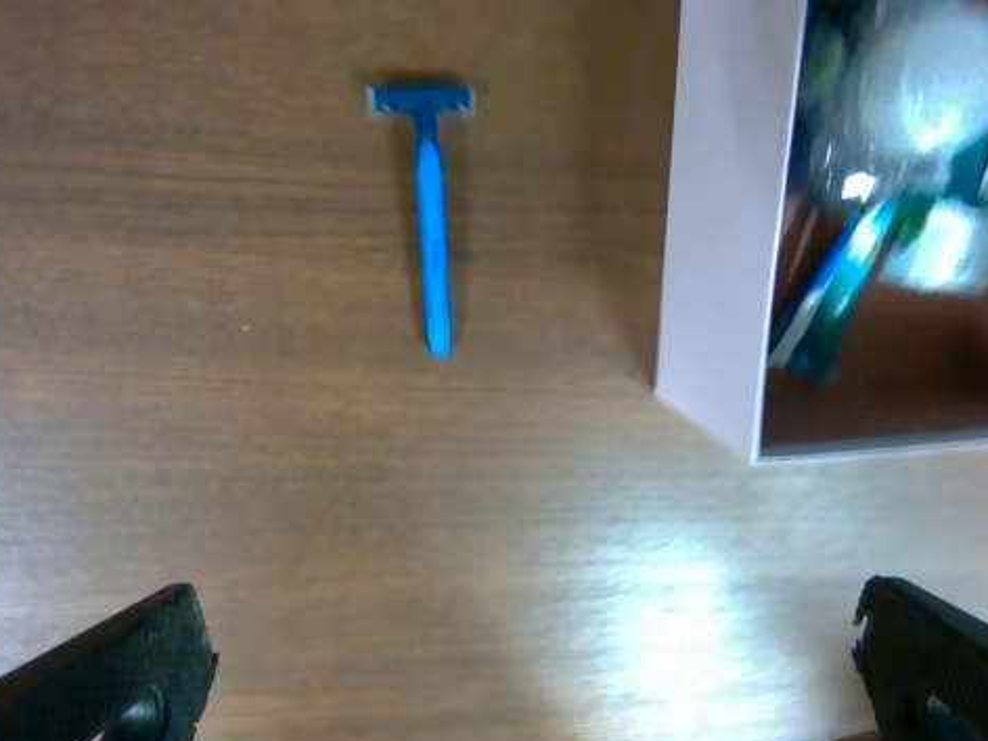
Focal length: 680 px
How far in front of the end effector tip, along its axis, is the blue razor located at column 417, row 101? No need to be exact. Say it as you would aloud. Twenty-three centimetres
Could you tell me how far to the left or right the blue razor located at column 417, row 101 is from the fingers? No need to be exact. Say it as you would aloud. Five centimetres left
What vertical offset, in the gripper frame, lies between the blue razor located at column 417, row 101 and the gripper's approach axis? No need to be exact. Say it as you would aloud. Five centimetres up
